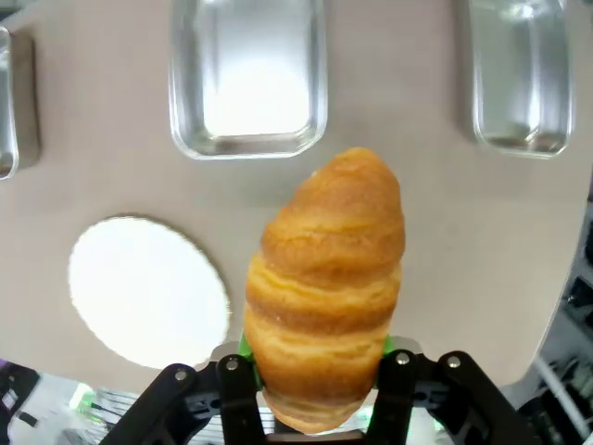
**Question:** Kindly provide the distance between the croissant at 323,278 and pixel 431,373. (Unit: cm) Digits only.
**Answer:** 5.5

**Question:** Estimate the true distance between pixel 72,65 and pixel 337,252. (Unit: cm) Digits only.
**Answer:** 38.0

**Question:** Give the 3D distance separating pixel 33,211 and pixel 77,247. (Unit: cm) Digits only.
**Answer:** 9.4

